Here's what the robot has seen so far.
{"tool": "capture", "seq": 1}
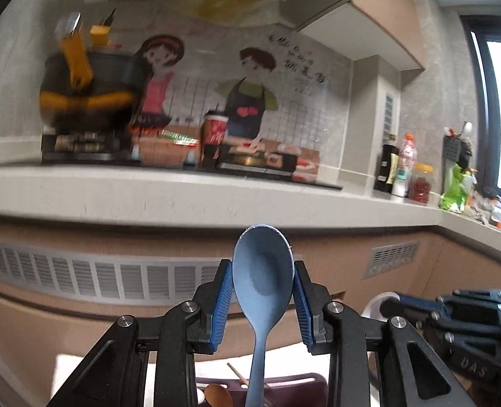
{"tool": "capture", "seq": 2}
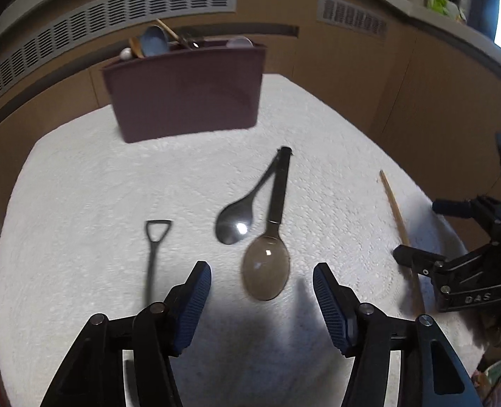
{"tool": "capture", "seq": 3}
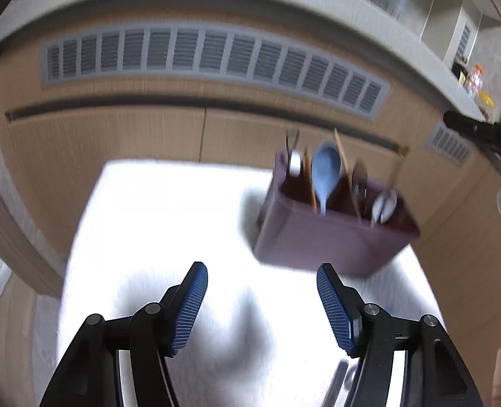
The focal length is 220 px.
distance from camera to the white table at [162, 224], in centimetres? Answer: 25.4cm
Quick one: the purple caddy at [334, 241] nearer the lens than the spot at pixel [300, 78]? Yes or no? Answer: yes
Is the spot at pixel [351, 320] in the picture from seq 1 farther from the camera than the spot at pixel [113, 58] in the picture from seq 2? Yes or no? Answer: no
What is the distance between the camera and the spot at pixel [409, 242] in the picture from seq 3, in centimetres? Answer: 19.8cm
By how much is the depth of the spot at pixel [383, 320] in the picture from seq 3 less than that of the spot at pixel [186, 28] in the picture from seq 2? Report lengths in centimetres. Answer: 14.0cm
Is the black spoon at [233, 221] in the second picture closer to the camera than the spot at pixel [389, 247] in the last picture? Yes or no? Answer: yes
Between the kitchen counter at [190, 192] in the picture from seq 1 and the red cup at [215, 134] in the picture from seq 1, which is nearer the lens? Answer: the kitchen counter
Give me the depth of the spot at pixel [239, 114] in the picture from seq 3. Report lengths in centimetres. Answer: 31.2cm
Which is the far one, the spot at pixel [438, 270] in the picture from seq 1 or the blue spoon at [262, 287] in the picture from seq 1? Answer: the spot at pixel [438, 270] in the picture from seq 1
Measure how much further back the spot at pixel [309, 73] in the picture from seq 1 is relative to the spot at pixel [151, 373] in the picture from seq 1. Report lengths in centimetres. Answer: 58.4cm
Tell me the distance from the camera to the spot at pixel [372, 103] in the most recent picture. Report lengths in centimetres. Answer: 30.5cm
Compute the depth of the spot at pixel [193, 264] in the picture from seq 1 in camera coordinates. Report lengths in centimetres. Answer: 27.2cm
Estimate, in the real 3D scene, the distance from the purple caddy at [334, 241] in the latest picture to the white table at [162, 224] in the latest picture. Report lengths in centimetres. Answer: 20.2cm
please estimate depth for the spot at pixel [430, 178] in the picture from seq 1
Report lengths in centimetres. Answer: 68.1cm
